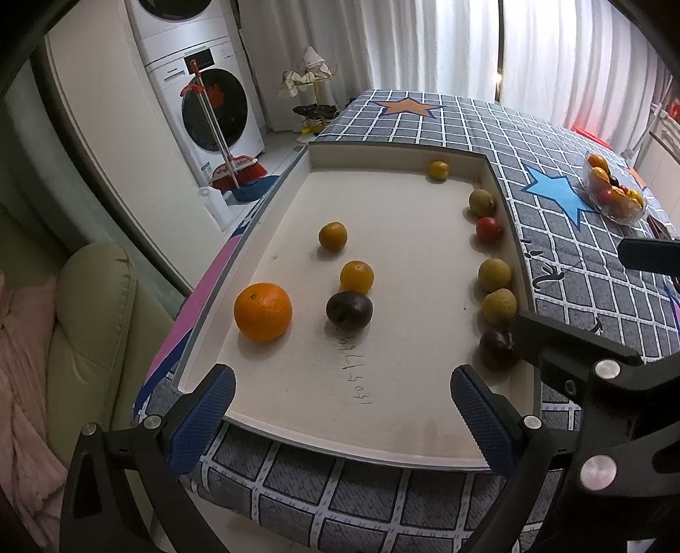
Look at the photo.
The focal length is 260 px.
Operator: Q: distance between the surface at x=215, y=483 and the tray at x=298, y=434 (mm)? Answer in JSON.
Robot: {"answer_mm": 67}
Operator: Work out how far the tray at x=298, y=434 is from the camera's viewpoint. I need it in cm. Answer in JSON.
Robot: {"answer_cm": 13.7}
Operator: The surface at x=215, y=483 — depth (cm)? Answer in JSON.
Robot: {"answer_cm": 11.6}
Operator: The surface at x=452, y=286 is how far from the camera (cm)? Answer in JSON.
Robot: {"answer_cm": 18.1}
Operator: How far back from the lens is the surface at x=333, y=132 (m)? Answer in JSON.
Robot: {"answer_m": 0.363}
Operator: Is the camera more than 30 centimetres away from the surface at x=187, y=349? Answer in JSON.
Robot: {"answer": false}
